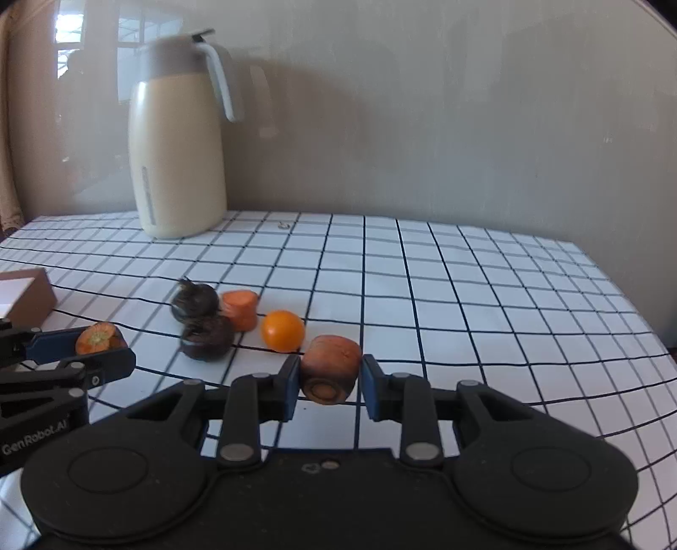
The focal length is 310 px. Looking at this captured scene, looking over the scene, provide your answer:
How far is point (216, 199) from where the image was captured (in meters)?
0.404

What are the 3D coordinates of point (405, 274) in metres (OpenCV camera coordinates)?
(0.081, -0.015, 0.334)

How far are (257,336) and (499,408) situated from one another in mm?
204

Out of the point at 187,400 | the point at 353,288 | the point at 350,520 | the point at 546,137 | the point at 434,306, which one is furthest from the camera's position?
the point at 546,137

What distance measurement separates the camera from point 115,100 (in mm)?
396

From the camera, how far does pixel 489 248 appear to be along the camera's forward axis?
0.397 m

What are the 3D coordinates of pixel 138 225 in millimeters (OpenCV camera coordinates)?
(-310, -101, 434)

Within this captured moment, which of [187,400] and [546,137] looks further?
[546,137]

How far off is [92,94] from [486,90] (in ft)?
2.261

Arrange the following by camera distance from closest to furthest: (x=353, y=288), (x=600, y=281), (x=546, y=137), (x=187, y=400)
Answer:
(x=187, y=400), (x=353, y=288), (x=600, y=281), (x=546, y=137)

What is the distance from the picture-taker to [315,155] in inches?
17.34

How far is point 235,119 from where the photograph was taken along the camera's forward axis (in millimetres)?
326

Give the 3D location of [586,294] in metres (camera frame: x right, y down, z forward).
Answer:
(0.330, 0.008, 0.310)

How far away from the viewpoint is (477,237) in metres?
0.426

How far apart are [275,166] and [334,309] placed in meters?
0.281

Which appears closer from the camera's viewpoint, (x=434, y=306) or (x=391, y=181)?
(x=434, y=306)

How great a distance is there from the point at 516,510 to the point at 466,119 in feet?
1.562

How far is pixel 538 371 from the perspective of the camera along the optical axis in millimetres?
216

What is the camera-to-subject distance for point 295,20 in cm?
32.7

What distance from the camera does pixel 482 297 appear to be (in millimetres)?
302

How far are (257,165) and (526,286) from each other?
41.3 cm

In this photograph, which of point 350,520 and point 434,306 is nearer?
point 350,520

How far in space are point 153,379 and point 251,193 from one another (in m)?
0.354
